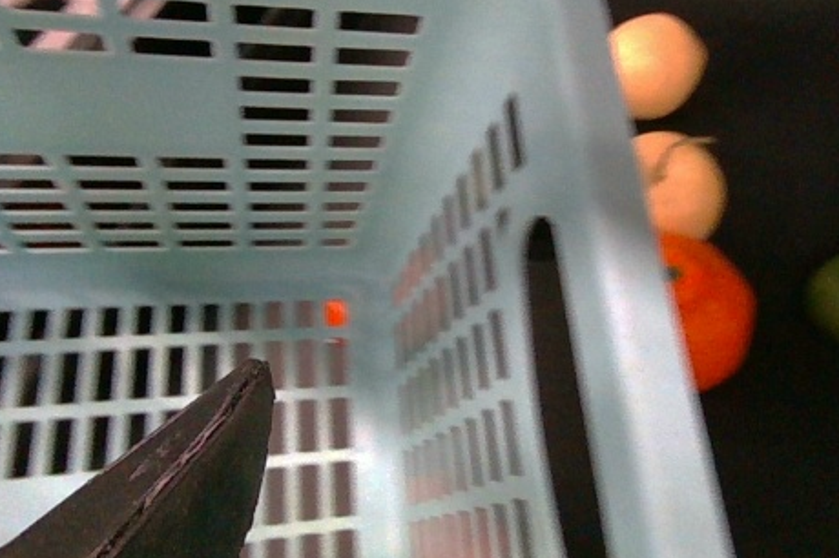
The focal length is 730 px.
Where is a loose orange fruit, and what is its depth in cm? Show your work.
Pixel: (704, 310)
Endpoints: (699, 239), (732, 374)
Apparent size = √((732 - 699)² + (374 - 239)²) = 139 px
Real size ≈ 7.9 cm
Depth = focal length × real size / apparent size = 730 × 7.9 / 139 = 41.5 cm
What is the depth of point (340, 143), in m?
0.271
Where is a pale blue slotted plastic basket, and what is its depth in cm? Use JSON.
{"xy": [622, 256], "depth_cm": 16.9}
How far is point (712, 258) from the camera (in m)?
0.416
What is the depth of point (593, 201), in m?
0.173
